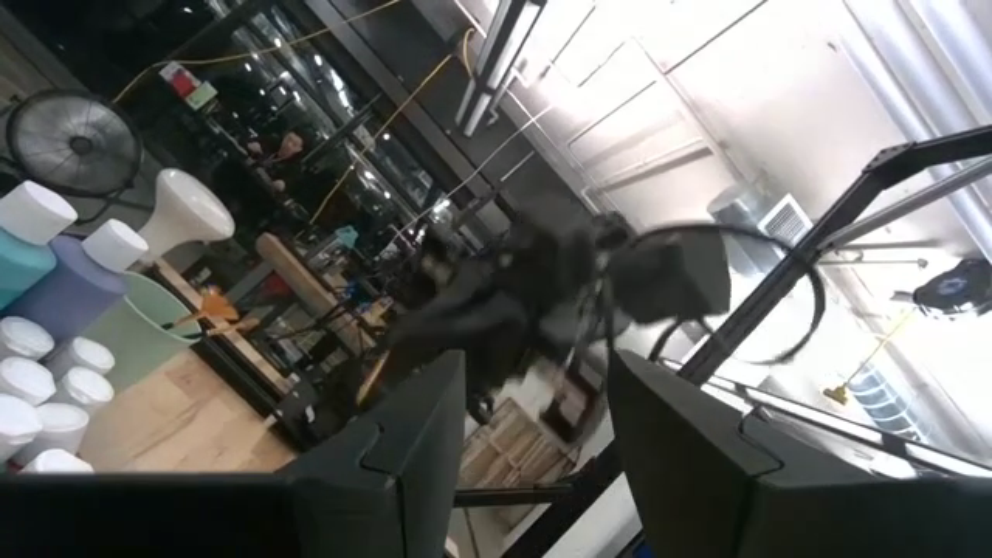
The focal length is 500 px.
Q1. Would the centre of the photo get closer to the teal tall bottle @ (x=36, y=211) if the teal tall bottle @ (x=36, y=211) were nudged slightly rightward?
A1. Yes.

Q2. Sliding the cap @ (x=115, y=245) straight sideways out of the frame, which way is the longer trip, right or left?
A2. Right.

